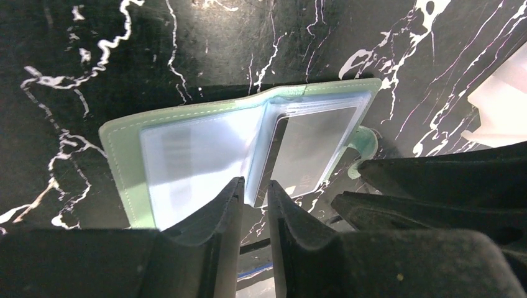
Would the card holder @ (268, 136) remain out ahead of the end effector after it moves 44 millimeters forward? Answer yes or no. no
Camera distance of the grey credit card @ (310, 133)? approx. 168 millimeters
which way to nudge the arm for the grey credit card @ (310, 133), left or right right
Is the gripper's aim off the card holder @ (268, 136) by no more than 30 millimeters? Answer yes or no. yes
